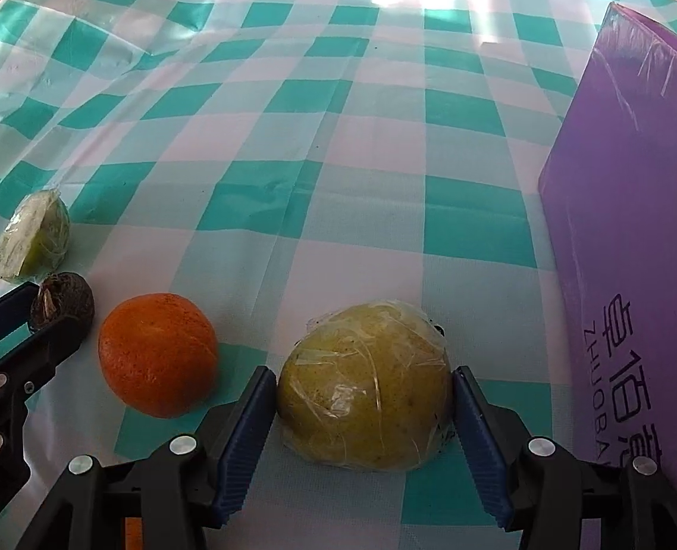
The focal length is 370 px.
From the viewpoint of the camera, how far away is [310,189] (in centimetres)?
18.8

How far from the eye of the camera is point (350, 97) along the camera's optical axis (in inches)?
9.69

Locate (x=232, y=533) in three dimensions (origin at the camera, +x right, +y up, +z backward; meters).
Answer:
(-0.038, -0.087, -0.099)

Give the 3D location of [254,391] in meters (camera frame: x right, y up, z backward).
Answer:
(-0.025, -0.034, -0.101)

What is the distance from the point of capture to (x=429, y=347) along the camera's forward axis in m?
0.108

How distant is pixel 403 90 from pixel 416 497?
0.263 m

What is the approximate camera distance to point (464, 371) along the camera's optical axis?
0.105 meters

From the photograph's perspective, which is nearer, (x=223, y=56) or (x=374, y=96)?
(x=374, y=96)

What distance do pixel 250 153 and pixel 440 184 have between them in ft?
0.372

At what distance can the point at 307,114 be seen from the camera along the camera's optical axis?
23.3 centimetres

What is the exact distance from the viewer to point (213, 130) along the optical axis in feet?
0.755

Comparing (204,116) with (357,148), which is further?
(204,116)

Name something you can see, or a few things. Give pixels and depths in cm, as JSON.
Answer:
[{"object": "plastic-wrapped yellow-green fruit", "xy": [366, 387], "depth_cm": 9.7}]

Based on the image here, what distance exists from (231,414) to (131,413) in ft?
0.222

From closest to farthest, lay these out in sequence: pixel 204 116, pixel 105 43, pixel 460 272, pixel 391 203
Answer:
pixel 460 272
pixel 391 203
pixel 204 116
pixel 105 43

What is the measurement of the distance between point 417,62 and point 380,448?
31.8 centimetres

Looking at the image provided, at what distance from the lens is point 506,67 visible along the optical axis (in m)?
0.294

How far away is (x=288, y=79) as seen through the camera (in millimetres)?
270
